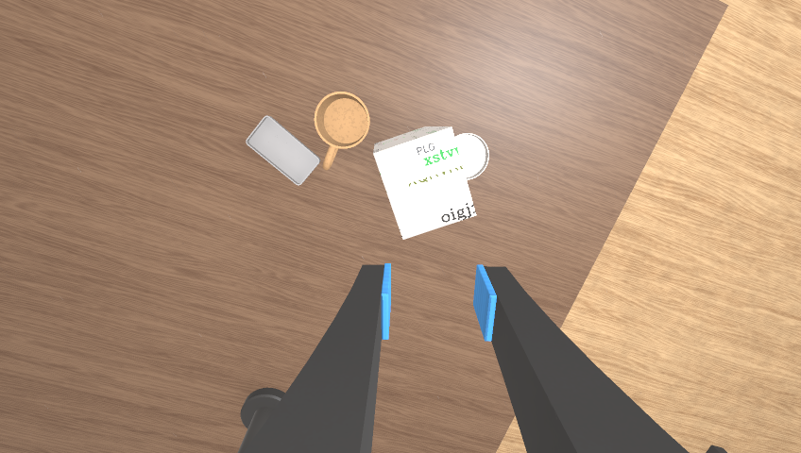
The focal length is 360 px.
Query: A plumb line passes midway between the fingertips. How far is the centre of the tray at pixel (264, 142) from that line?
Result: 0.157 m
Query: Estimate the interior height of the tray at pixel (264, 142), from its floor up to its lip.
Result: 0.008 m
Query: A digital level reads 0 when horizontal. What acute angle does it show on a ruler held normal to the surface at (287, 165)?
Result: 89°
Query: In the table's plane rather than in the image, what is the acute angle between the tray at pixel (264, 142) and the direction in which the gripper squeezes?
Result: 41°
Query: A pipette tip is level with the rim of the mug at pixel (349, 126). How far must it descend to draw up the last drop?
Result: 0.054 m
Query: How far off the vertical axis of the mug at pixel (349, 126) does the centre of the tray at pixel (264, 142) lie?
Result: 0.102 m
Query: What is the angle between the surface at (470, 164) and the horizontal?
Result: 0°
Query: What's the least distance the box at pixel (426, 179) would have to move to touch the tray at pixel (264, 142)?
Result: 0.085 m
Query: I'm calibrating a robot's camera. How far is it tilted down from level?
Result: 74°
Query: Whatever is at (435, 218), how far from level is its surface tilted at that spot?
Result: 0°
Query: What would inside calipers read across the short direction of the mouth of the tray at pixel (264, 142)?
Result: 0.050 m
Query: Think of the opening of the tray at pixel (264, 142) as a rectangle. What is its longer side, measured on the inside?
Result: 0.095 m
